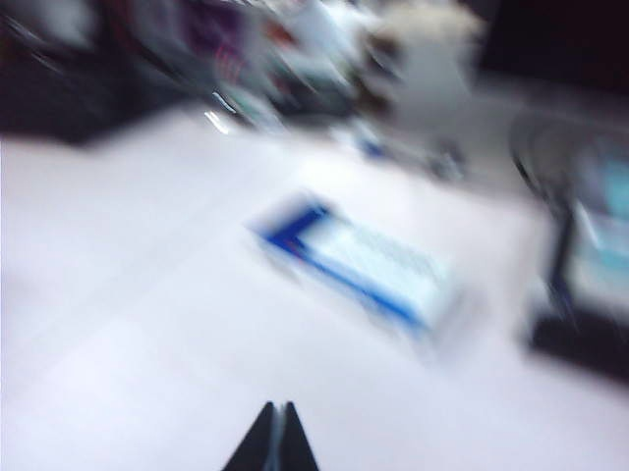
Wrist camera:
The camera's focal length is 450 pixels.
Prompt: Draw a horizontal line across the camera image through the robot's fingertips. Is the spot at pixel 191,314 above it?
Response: Yes.

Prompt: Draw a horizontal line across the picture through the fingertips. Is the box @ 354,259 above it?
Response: Yes.

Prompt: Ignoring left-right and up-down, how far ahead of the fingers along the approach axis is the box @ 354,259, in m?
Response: 0.276 m.

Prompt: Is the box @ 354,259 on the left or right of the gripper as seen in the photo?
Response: Right.

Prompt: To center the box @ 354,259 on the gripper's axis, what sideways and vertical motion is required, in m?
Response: Right: 0.035 m, down: 0.153 m.

